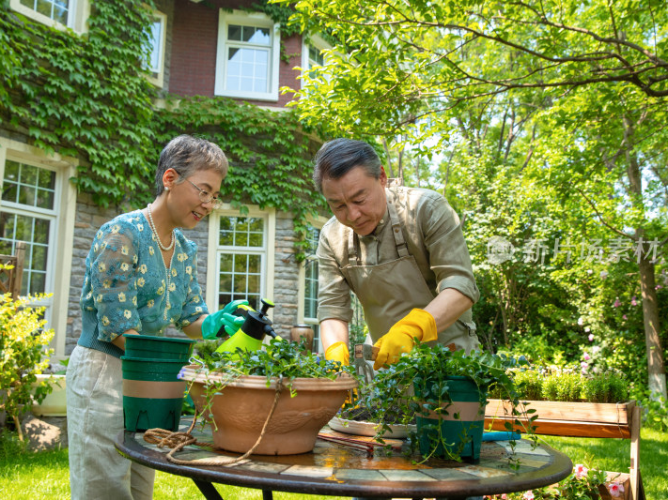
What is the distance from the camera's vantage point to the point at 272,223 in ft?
27.9

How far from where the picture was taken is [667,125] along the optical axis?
521 cm

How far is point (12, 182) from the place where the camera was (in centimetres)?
636

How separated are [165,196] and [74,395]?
0.71 m

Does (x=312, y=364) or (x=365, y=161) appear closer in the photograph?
(x=312, y=364)

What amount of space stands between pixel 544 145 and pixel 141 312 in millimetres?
6800

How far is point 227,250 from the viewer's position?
8.42 metres

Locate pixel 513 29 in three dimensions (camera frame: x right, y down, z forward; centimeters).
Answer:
(148, -182, 462)

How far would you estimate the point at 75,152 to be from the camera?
6700 millimetres

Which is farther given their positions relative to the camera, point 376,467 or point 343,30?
point 343,30

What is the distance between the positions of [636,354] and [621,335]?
328mm

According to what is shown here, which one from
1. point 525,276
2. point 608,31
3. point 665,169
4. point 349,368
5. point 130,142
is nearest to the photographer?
point 349,368

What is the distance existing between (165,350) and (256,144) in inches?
297

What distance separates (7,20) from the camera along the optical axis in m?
6.16

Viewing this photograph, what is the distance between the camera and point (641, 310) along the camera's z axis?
8.35m

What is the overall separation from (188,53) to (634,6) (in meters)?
6.47

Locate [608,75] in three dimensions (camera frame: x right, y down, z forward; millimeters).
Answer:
(2007, -1279, 4113)

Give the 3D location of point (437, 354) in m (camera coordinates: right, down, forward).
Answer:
(0.23, 0.23, 1.24)

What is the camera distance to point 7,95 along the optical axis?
19.9 ft

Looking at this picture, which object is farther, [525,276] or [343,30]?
[525,276]

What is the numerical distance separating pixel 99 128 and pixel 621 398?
638cm

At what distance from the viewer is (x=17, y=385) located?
13.8 feet

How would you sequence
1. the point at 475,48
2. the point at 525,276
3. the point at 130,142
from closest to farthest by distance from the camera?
the point at 130,142 < the point at 525,276 < the point at 475,48
